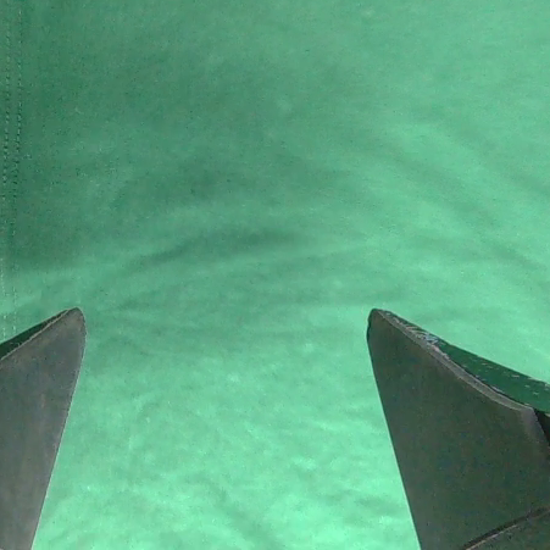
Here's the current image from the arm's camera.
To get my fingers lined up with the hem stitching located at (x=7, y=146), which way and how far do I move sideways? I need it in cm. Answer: 6.6 centimetres left to line up with the hem stitching located at (x=7, y=146).
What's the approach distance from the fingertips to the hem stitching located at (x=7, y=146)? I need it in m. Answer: Roughly 0.043 metres.
